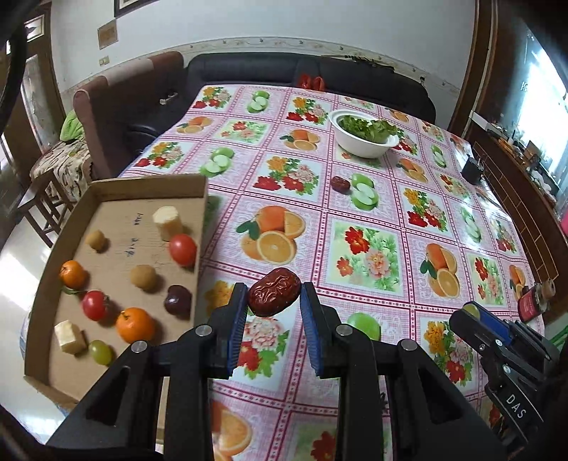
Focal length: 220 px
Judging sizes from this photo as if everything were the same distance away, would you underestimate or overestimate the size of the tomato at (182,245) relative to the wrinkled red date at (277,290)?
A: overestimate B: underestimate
B
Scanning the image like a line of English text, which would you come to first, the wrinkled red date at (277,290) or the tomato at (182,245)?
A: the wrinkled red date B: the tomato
B
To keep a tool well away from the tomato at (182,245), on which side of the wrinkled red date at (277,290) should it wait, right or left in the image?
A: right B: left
A
